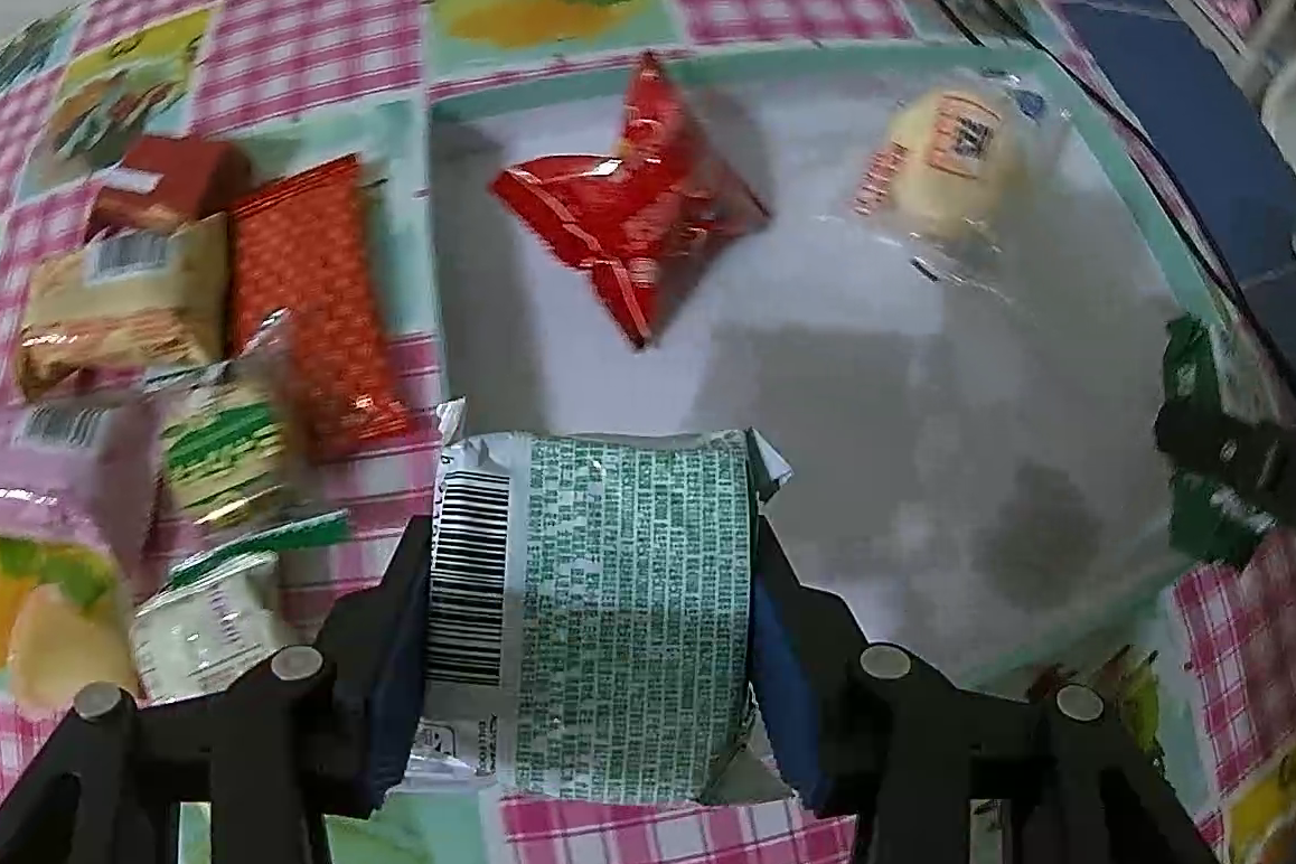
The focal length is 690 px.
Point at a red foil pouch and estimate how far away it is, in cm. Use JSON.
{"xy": [638, 216], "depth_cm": 19.8}
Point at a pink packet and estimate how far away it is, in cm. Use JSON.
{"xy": [54, 469], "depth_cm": 17.7}
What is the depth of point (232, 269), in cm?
23.7
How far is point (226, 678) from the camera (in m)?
0.163
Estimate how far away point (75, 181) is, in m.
0.276
